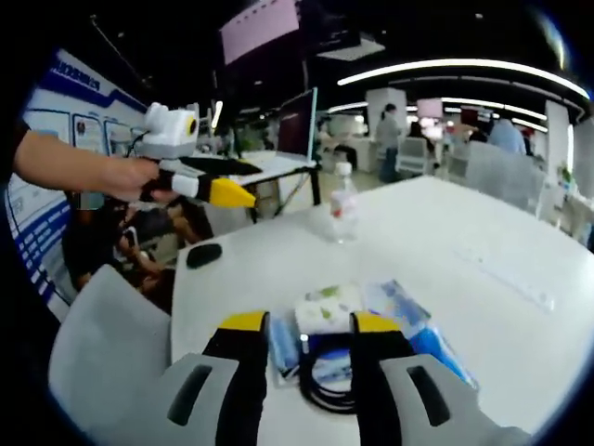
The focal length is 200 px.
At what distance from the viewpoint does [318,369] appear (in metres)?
0.19

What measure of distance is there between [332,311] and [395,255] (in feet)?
0.78

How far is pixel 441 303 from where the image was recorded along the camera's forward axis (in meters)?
0.25

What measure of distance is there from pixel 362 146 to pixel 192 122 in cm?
423.5

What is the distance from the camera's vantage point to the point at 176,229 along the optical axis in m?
1.39

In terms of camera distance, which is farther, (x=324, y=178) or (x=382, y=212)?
(x=324, y=178)

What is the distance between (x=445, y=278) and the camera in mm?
292

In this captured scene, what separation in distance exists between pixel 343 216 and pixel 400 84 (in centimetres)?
587.6

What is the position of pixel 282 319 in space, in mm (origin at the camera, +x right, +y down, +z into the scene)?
(-34, 132, 257)

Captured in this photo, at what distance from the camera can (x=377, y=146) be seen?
125.98 inches

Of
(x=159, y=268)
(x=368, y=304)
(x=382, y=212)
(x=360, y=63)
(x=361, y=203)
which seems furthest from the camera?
(x=360, y=63)

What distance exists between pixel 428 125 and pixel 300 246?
3.50 m

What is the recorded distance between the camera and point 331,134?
15.897 feet

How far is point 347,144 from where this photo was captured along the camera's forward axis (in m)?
4.24

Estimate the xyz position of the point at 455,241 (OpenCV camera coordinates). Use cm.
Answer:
(36.8, 3.6, 38.4)

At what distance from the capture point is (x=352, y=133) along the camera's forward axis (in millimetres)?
4752

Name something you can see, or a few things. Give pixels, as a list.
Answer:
- black cable coil (326, 376)

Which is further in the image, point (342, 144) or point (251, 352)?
point (342, 144)
